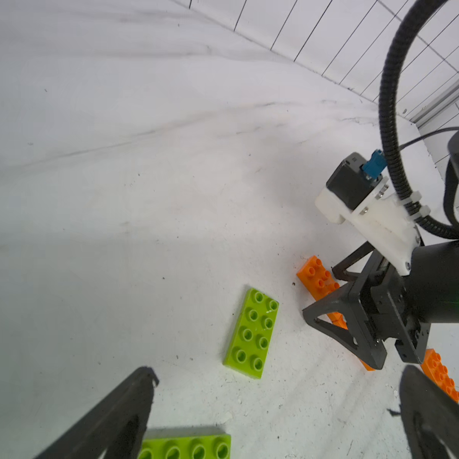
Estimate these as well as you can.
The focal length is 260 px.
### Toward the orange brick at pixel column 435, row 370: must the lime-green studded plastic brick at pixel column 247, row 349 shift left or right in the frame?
right

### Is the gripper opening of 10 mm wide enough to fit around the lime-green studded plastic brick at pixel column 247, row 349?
nope

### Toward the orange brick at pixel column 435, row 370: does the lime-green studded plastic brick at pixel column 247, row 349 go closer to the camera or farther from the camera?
farther

